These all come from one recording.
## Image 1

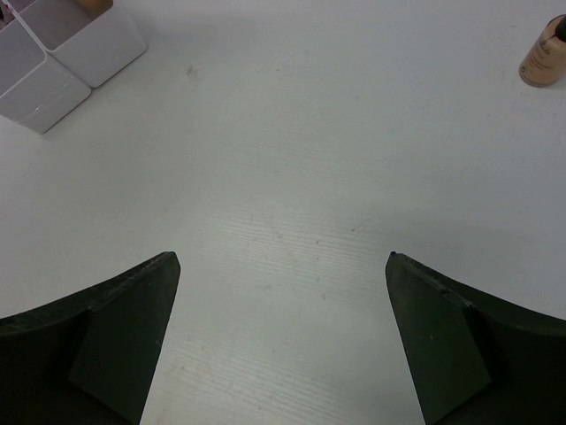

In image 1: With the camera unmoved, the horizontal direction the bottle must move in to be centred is left.
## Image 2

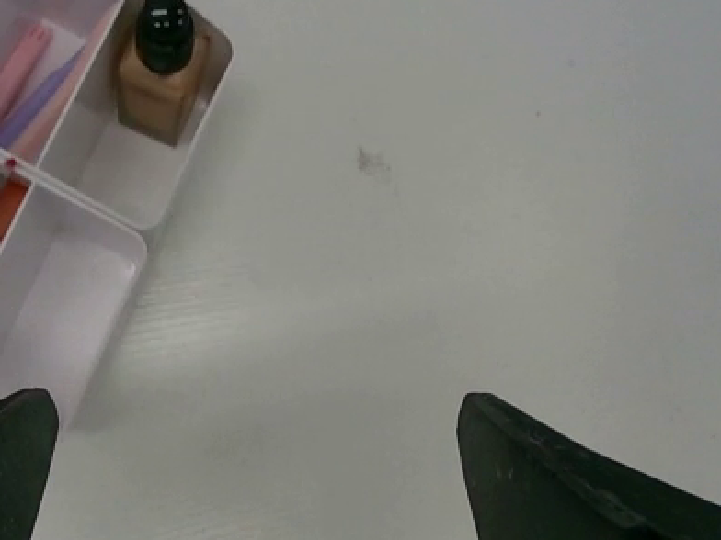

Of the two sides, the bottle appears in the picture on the left.
